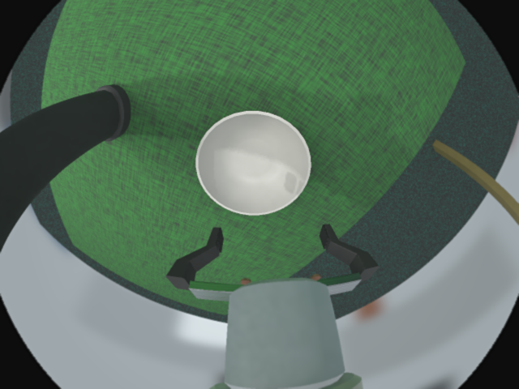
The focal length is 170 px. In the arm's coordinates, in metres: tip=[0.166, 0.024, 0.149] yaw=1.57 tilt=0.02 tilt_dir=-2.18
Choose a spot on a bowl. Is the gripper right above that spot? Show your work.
Bowl: at (253, 163)
Spot straight below the gripper: (267, 163)
Error right in the picture ≈ -0.019 m
Error up in the picture ≈ 0.001 m
Picture right, in the arm's axes = (cos(yaw), sin(yaw)) = (cos(1.57), sin(1.57)) = (0.001, 1.000)
Picture up, in the arm's axes = (-sin(yaw), cos(yaw)) = (-1.000, 0.001)
Move = error right * picture right + error up * picture up = -0.019 * (0.001, 1.000) + 0.001 * (-1.000, 0.001) = (-0.001, -0.019) m
Goal = tip + move = (0.166, 0.024) + (-0.001, -0.019) = (0.165, 0.005) m
Length of the move = sqrt((-0.001)^2 + (-0.019)^2) = 0.019 m
Lined up (within 0.02 m)? 0.019 < 0.02, so yes
